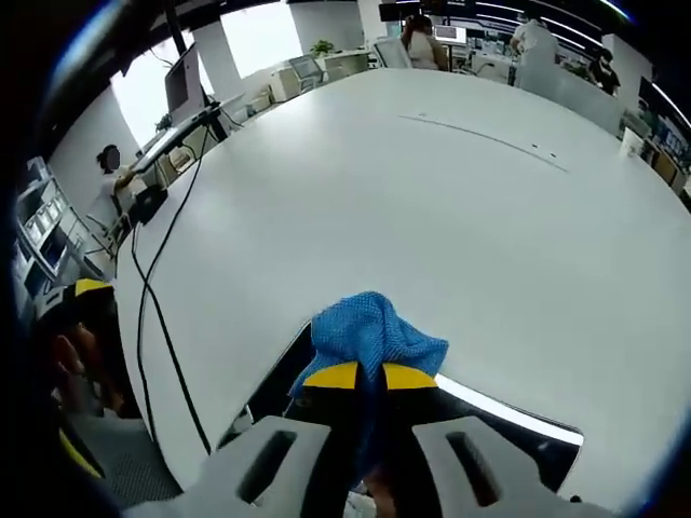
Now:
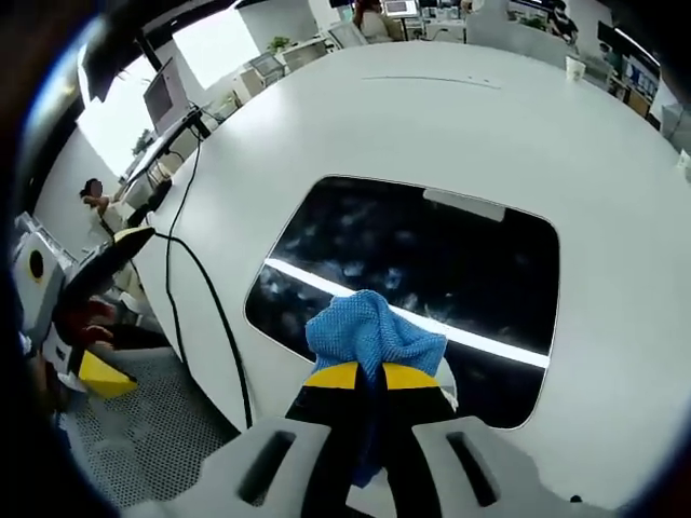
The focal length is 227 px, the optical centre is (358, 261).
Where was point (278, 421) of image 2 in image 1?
on the gripper
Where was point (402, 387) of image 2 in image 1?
on the gripper
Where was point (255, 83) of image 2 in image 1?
[291, 83]
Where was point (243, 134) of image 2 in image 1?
[249, 160]
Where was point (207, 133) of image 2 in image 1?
[222, 136]
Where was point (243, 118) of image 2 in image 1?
[257, 132]
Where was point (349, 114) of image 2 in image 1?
[381, 178]
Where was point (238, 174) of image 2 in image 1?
[224, 231]
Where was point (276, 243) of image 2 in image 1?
[252, 393]
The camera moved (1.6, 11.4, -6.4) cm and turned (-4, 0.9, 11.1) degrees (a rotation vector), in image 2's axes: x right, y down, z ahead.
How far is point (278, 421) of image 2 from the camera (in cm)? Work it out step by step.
Same point in image 1: it moves with the camera, so can't triangulate
Depth by eye: about 5.5 cm
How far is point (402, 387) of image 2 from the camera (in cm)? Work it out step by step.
Same point in image 1: it moves with the camera, so can't triangulate
Depth by eye: about 8.2 cm
